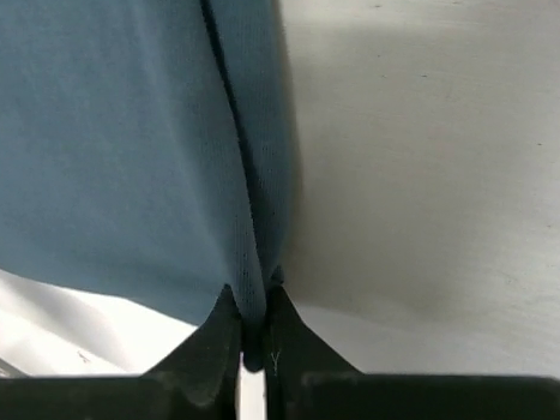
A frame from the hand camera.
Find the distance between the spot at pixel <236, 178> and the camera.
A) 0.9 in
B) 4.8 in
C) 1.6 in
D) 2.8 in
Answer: B
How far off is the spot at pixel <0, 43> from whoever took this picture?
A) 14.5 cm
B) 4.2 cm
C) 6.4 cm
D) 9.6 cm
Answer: A
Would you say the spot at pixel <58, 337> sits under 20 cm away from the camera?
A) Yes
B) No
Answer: B
